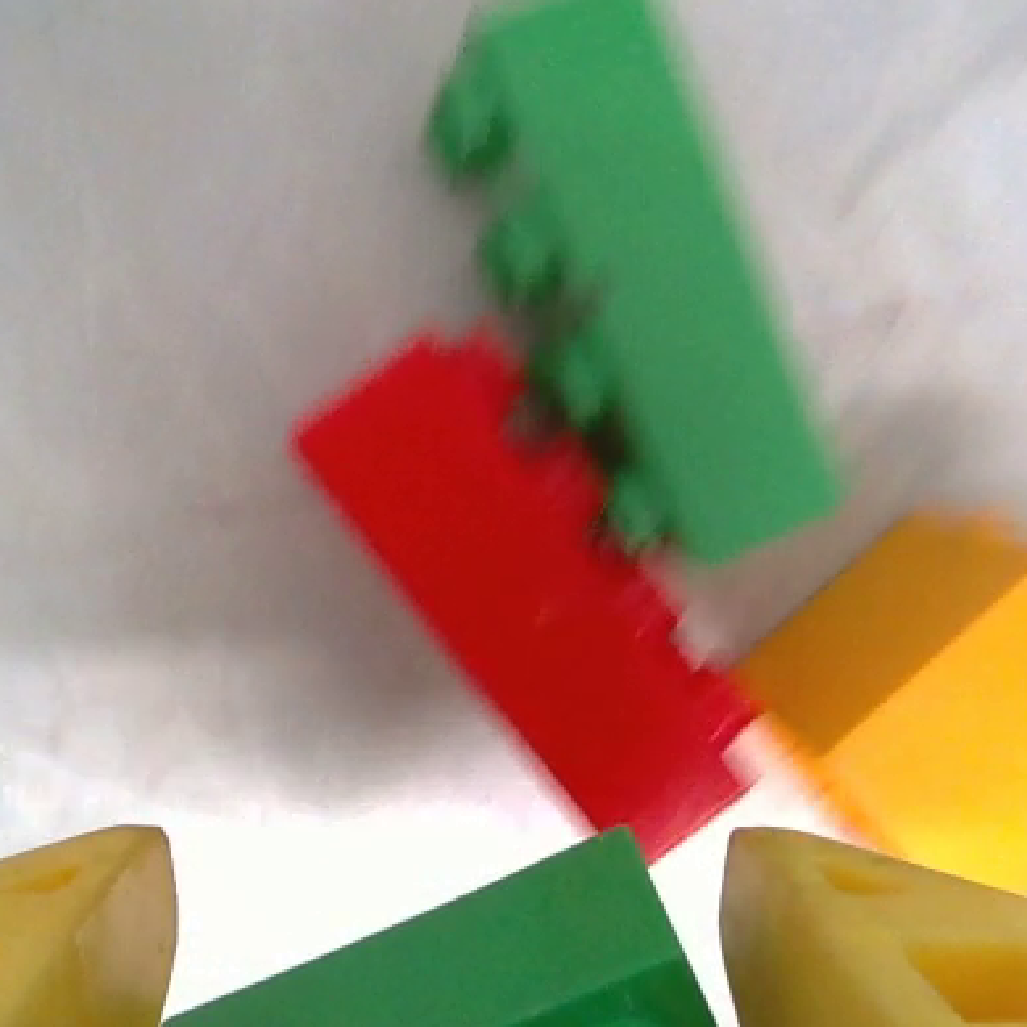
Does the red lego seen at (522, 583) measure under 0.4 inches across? Nope
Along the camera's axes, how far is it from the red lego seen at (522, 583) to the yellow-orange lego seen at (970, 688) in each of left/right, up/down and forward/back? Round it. Right: 2 inches; down: 1 inch; forward: 0 inches
